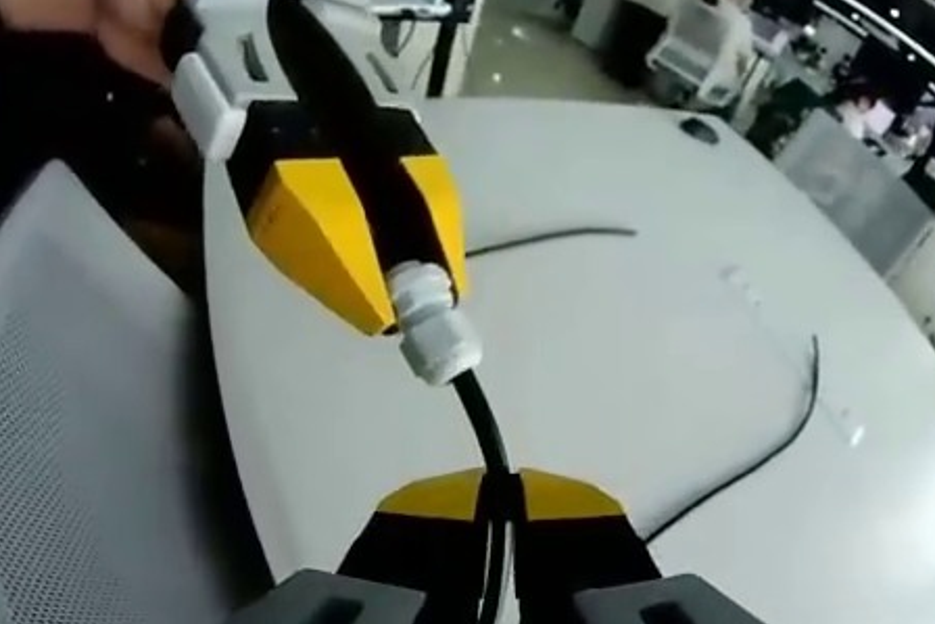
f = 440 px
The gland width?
Approximately 0.6 inches.
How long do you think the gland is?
Approximately 1.3 inches.
